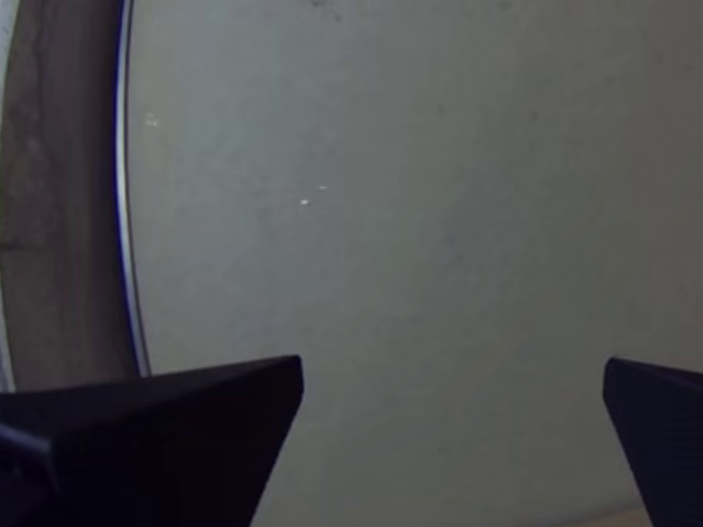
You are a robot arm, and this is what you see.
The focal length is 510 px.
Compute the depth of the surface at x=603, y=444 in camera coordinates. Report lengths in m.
About 0.55 metres from the camera.
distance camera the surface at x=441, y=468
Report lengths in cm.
60 centimetres.
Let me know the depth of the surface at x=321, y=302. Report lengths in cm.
I'd say 63 centimetres.
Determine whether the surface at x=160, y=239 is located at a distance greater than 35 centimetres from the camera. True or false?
True
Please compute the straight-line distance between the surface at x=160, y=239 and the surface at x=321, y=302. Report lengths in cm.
My estimate is 25 centimetres.
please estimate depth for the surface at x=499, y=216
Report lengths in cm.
Its depth is about 60 centimetres.
